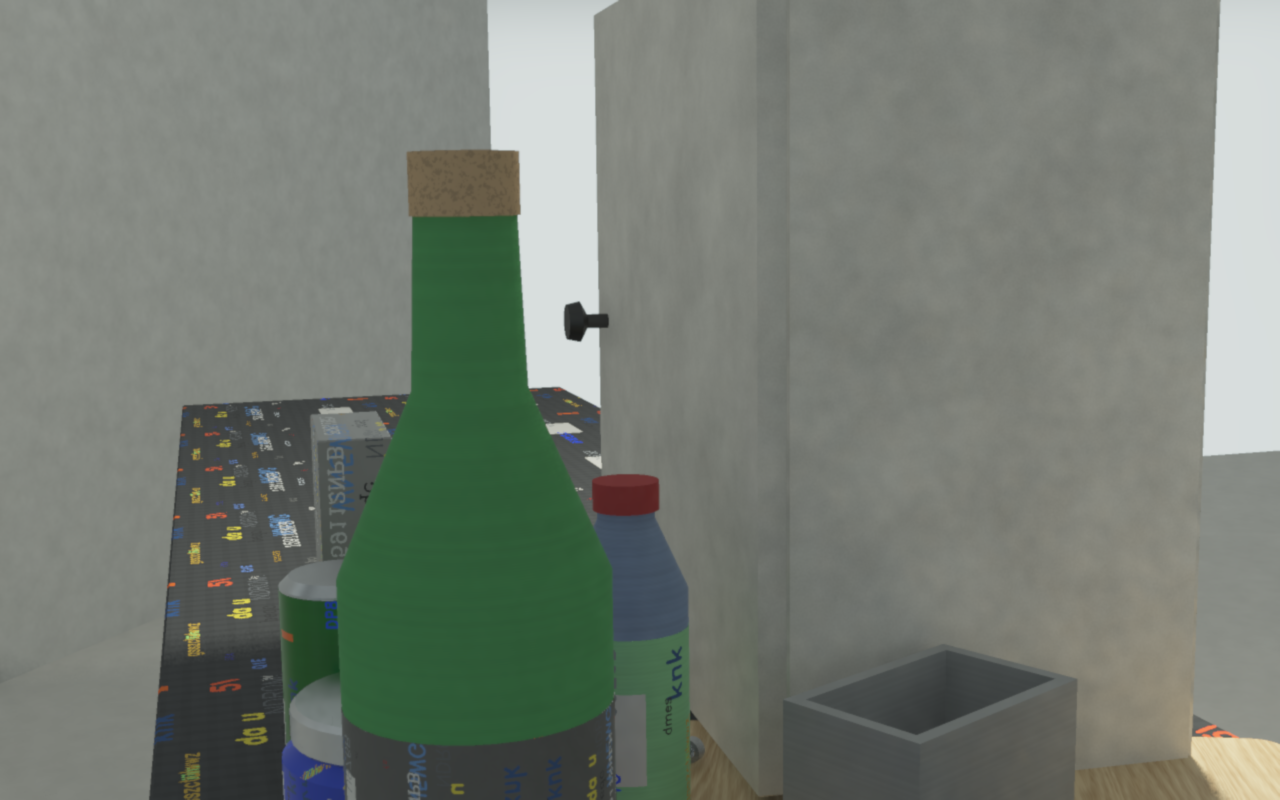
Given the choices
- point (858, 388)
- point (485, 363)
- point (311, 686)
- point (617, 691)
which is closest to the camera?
point (485, 363)

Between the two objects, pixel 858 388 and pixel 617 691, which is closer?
pixel 617 691

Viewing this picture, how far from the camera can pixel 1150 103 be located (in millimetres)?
705

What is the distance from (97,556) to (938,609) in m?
3.323

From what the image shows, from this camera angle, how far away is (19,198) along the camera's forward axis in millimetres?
3387

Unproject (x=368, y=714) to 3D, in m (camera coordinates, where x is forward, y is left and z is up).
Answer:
(0.389, 0.071, -0.082)

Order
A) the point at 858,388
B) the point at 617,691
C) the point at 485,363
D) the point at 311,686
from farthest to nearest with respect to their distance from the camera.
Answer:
the point at 858,388, the point at 617,691, the point at 311,686, the point at 485,363

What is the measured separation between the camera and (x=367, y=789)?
0.393 meters

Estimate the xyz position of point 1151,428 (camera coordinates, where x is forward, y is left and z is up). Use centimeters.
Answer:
(72.8, -25.1, -1.4)

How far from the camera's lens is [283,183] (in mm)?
4360

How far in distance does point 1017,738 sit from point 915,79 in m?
0.296

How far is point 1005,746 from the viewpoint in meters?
0.626

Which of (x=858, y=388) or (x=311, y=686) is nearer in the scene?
(x=311, y=686)

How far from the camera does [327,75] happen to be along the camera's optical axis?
4558 millimetres

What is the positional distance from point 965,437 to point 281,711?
41.7 centimetres

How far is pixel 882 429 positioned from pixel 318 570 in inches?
10.45

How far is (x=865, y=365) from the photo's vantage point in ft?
2.262

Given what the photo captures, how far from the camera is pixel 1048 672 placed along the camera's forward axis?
669 mm

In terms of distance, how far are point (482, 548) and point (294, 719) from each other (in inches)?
7.54

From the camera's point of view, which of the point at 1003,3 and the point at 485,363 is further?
the point at 1003,3

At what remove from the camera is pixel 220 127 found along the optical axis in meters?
4.071

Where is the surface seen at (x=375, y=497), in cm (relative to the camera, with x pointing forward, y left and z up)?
(39.6, 7.1, -2.6)

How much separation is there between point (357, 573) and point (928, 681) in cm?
38.1
